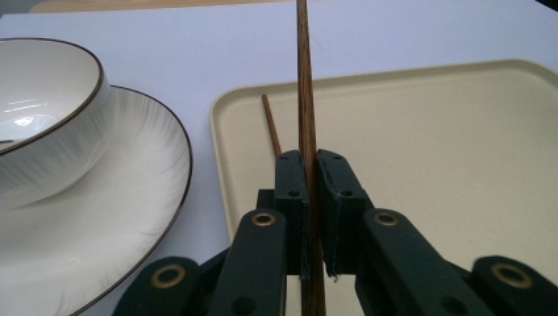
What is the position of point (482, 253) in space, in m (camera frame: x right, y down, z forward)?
(0.131, 0.061, 0.183)

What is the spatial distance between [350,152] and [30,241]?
221mm

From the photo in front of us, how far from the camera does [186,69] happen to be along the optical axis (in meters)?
0.296

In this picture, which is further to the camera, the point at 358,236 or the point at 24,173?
the point at 24,173

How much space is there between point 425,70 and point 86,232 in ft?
1.097

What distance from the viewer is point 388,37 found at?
0.371 metres

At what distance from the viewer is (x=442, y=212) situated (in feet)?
0.658

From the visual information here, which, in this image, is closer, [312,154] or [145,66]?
[312,154]

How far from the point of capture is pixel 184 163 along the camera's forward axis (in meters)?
0.185

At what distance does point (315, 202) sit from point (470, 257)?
0.487ft

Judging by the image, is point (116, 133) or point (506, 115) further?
point (506, 115)

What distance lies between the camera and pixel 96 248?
16.5cm

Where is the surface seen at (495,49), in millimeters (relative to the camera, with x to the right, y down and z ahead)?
(281, -142, 368)

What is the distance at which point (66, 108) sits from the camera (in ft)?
0.653

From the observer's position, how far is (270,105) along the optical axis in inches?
10.35

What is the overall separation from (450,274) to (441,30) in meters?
0.441

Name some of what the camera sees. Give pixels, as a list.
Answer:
- chopstick [305,99]

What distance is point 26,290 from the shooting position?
0.489 feet
